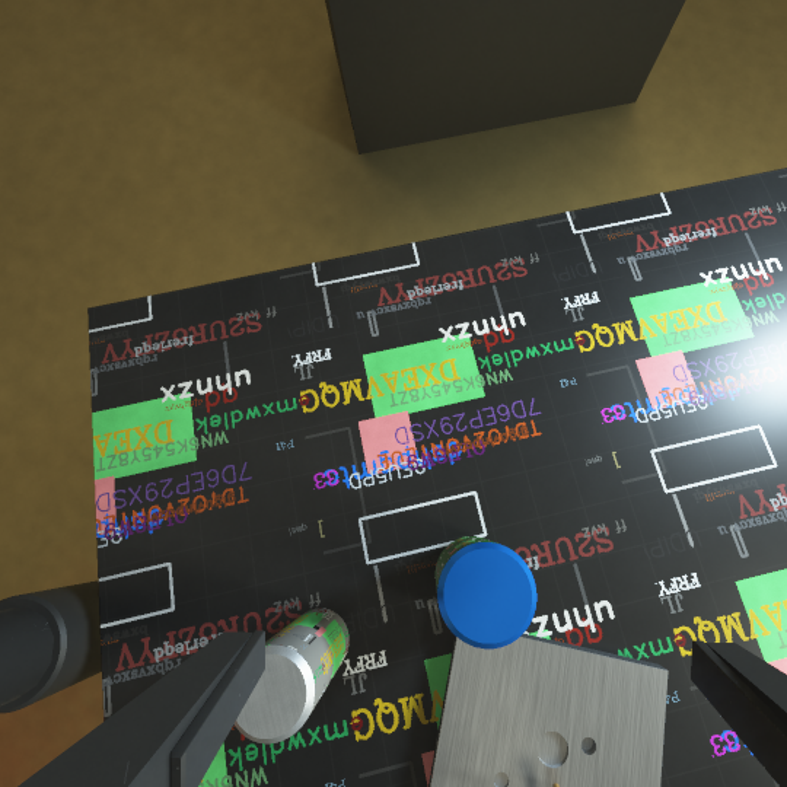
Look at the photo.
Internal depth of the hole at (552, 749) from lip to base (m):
0.004 meters
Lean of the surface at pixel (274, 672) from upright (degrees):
90 degrees
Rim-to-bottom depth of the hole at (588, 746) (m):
0.008 meters
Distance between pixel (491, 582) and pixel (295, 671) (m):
0.133 meters
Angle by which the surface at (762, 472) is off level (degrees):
0 degrees
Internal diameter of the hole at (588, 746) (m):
0.012 meters
